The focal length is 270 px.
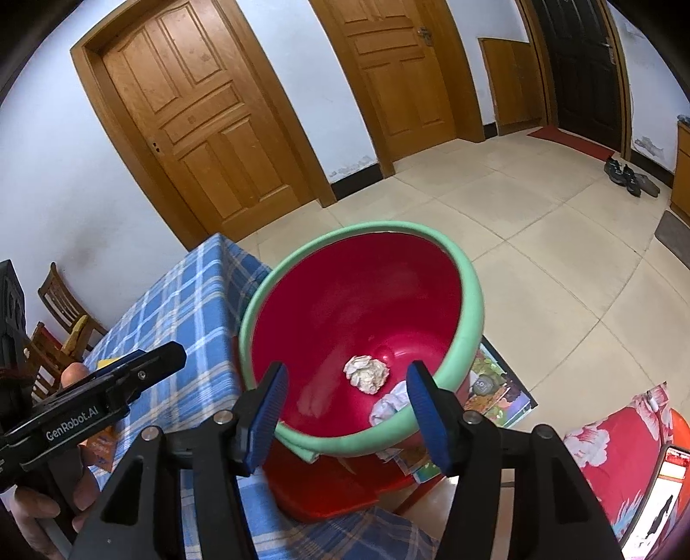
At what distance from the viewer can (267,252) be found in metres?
1.505

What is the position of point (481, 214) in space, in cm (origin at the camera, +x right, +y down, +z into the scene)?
(62.8, -39.1, 106.3)

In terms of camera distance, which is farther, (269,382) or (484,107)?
(484,107)

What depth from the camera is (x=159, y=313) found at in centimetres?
33.2

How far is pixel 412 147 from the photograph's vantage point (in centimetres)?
171.6

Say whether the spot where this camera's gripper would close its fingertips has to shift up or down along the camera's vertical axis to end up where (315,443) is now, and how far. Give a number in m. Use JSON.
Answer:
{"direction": "down", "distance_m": 0.069}

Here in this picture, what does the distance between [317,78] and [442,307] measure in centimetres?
146.1

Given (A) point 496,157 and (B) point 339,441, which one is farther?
(A) point 496,157

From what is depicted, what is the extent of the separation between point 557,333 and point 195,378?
869mm

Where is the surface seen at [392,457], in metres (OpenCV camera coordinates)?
(0.073, 0.248, 0.358)

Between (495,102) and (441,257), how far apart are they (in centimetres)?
221.4

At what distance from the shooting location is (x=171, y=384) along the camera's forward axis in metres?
0.220

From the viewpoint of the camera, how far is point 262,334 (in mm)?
297

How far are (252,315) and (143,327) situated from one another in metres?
0.222

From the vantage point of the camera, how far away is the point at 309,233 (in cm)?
146.5

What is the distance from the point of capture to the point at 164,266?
4.707 feet

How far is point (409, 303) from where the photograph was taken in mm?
371

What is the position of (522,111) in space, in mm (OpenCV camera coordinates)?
(1561, -1660, 1485)

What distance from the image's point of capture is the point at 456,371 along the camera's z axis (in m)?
0.150

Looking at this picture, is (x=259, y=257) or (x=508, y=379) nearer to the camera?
(x=508, y=379)

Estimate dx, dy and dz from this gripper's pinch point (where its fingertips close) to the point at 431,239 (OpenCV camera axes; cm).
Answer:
(8.0, -9.3, 10.8)

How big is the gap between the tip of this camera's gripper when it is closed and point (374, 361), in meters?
0.305

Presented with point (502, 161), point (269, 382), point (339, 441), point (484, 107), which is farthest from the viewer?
point (484, 107)

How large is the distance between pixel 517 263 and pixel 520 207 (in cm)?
40.8

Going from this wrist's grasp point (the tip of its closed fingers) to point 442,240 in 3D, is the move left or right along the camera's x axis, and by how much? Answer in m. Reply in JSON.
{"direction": "right", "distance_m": 0.084}

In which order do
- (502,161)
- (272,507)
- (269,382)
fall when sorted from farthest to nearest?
(502,161) > (272,507) > (269,382)

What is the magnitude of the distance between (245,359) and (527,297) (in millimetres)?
845
